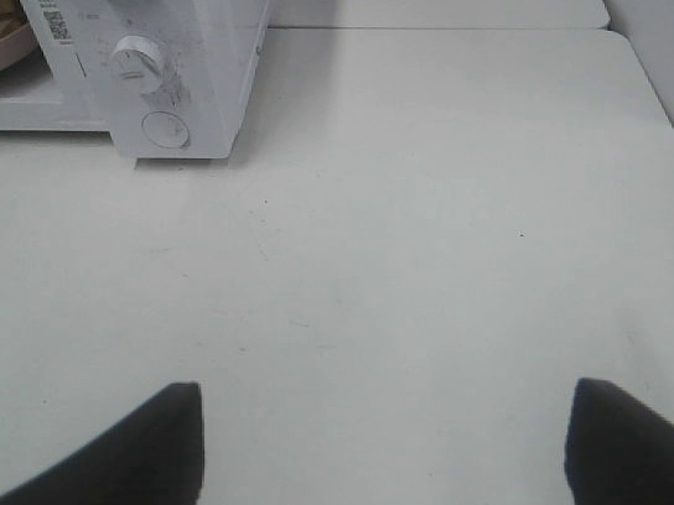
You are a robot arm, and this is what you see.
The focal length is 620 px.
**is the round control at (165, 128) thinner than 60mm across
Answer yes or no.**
yes

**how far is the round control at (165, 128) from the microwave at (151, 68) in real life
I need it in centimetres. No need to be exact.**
7cm

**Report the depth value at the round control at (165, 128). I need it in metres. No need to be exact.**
0.50m

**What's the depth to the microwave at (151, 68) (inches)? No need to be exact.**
17in

